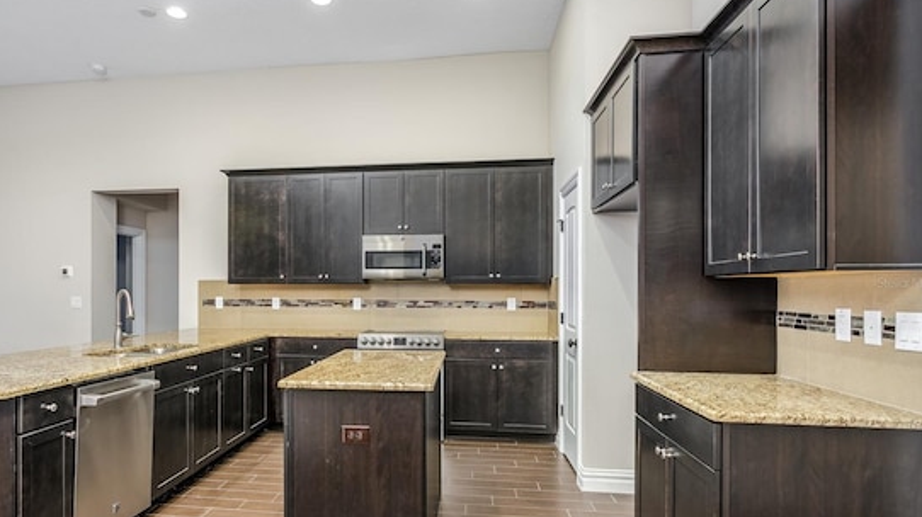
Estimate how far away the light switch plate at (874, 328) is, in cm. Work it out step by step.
Opposite edges: (872, 310), (872, 345)
Real size ≈ 12.7 cm
Size in the image = 345 - 310 = 35 px
Focal length ≈ 560 px
Distance = focal length · real size / size in the image = 560 · 12.7 / 35 = 203.2 cm
